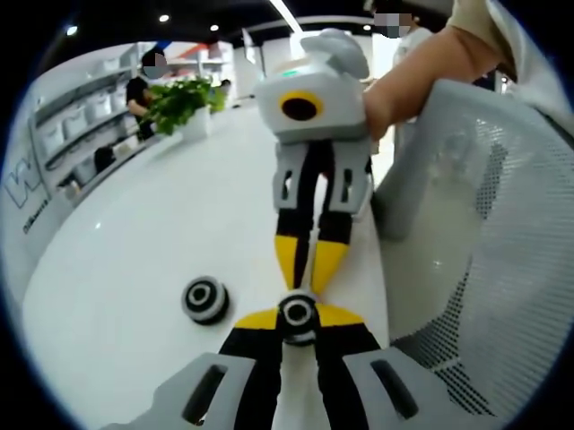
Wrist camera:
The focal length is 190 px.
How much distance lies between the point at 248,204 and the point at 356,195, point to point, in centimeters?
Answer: Roughly 16.7 cm in a straight line.
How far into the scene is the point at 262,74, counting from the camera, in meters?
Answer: I'd say 1.563 m.
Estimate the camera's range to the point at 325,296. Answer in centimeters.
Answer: Around 14.7 cm.
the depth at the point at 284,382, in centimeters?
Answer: About 9.6 cm from the camera.
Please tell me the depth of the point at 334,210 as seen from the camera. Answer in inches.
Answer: About 5.2 in.
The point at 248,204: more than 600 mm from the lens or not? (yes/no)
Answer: no
